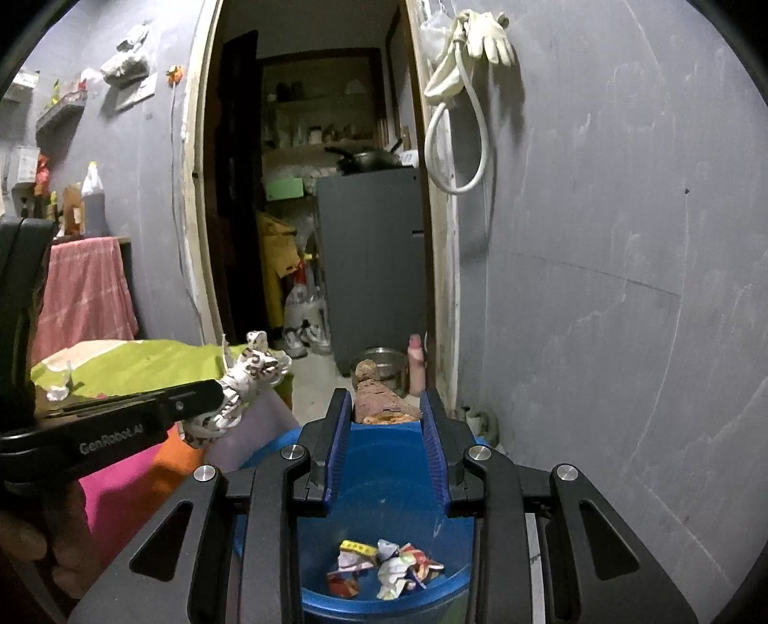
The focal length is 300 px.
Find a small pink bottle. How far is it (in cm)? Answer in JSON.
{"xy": [414, 358], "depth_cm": 107.3}
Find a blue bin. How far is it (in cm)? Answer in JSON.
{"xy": [388, 499], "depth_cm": 37.9}
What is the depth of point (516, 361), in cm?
70.5
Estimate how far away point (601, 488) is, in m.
0.369
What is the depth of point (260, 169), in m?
1.607
